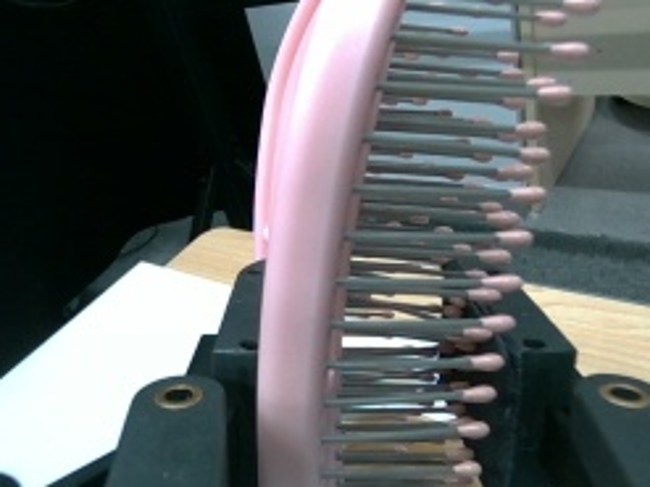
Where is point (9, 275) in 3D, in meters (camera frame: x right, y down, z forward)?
(-0.734, 0.074, 1.316)

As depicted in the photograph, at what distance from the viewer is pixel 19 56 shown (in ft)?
4.10

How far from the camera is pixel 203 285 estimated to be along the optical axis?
52.1 cm

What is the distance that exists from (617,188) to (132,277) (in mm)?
1384

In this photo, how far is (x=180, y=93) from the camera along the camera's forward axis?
1484 millimetres

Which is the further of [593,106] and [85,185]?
[593,106]

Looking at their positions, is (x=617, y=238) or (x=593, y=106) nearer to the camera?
(x=617, y=238)

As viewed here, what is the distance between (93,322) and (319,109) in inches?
19.77

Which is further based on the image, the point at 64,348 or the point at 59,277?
the point at 59,277

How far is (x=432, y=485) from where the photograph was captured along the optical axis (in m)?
0.09

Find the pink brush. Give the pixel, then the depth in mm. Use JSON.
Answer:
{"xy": [317, 280], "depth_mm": 69}

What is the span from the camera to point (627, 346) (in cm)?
37.5

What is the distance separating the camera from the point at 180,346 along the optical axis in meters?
0.46

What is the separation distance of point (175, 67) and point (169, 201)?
411 mm

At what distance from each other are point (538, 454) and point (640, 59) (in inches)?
52.70

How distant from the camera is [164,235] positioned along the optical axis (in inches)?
67.48

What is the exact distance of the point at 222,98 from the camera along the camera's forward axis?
150.5 cm

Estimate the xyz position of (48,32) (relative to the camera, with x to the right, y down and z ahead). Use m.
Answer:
(-0.618, -0.470, 1.288)
